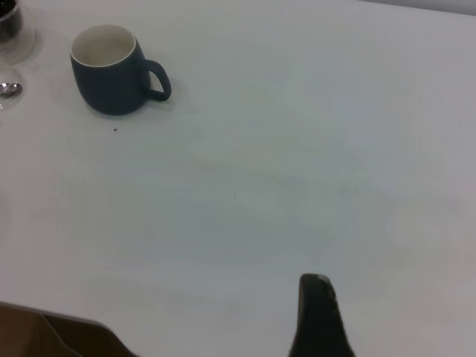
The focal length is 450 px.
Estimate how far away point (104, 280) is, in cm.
48.7
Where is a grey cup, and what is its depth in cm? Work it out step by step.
Location: (112, 70)
Opposite edges: (102, 25), (133, 111)
Apparent size = √((133 - 102)² + (111 - 25)²) = 91 px
Physical size ≈ 11.2 cm
Distance from the camera = focal length × physical size / apparent size = 450 × 11.2 / 91 = 55.4 cm
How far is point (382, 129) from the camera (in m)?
0.593
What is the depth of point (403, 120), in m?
0.601
